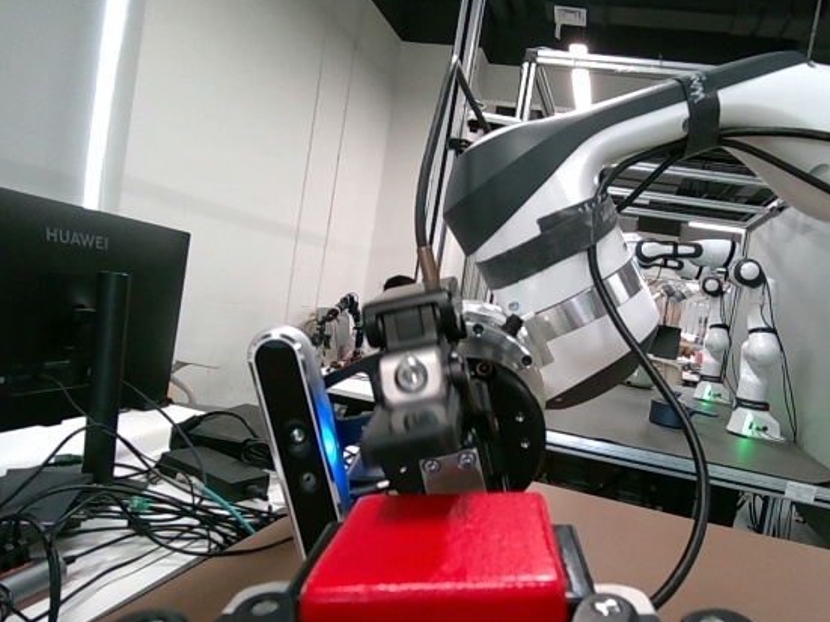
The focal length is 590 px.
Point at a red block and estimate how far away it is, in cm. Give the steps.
Pixel: (433, 589)
Edge pixels: (305, 590), (564, 590)
Size in the image = 564 - 305 = 259 px
Physical size: about 4.9 cm
Depth = focal length * physical size / size in the image = 590 * 4.9 / 259 = 11.2 cm
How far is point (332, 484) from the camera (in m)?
0.229
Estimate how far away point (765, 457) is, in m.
2.074
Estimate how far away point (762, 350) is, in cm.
239.4
